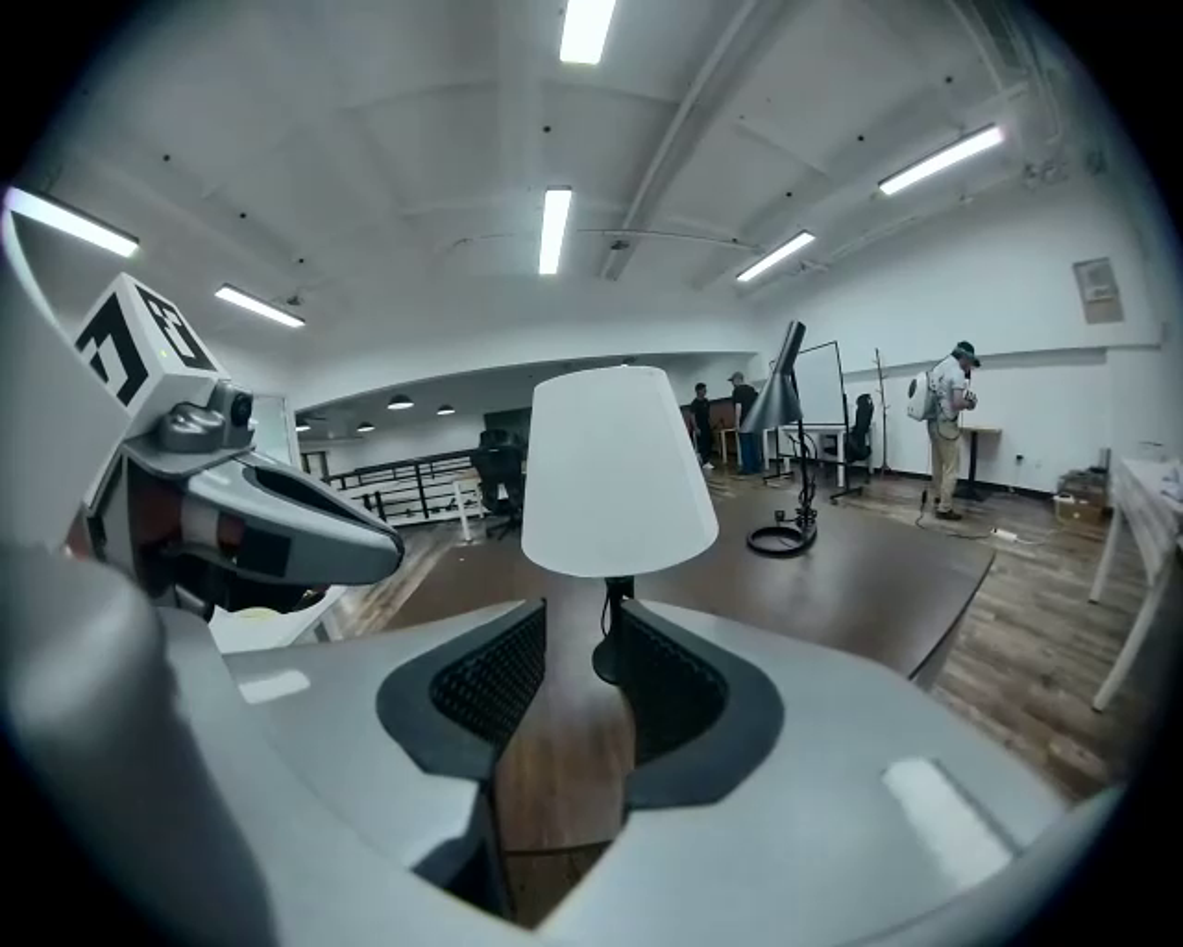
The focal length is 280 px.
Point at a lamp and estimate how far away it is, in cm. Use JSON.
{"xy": [616, 468], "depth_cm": 22.5}
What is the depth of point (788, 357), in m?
0.538
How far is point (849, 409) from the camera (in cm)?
227.2
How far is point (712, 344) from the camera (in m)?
4.013
